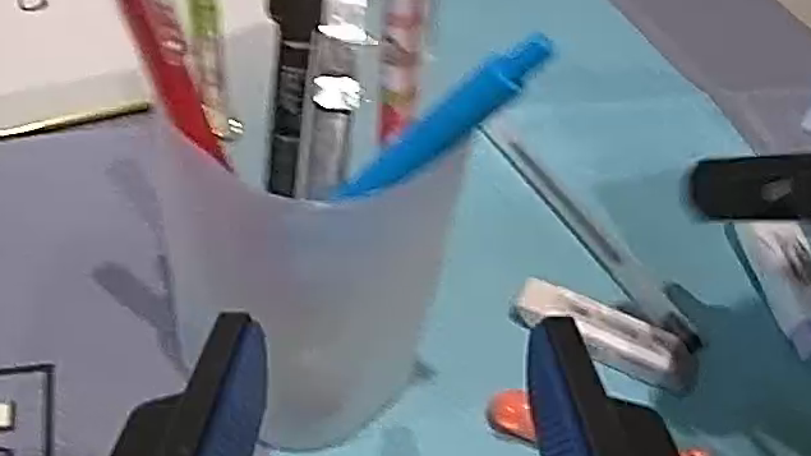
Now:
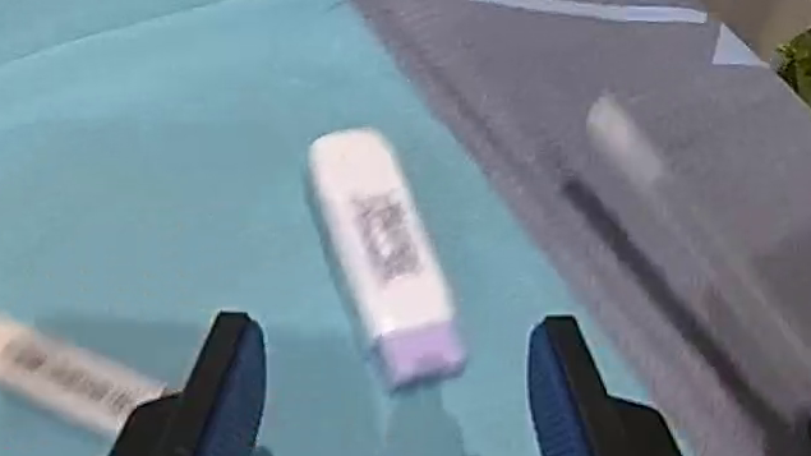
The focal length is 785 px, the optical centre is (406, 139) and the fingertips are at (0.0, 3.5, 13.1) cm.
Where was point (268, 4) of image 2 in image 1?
[664, 106]
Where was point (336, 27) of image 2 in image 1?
[720, 134]
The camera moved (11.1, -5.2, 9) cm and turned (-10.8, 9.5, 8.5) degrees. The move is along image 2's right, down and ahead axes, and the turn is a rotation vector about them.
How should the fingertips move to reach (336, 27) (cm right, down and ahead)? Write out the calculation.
Same point in image 1: (720, 134)
Lens distortion: too large to triangulate
Depth ≈ 29.2 cm
Right of the camera = (x - centre x) · depth / focal length = (336 - 406) · 29.2 / 785 = -2.6 cm
Down from the camera = (y - centre y) · depth / focal length = (27 - 139) · 29.2 / 785 = -4.2 cm
Offset = (right, down, depth) - fingertips = (-2.6, -4.2, 29.2) - (0.0, 3.5, 13.1) = (-2.6, -7.7, 16.1) cm
Between the fingers? no
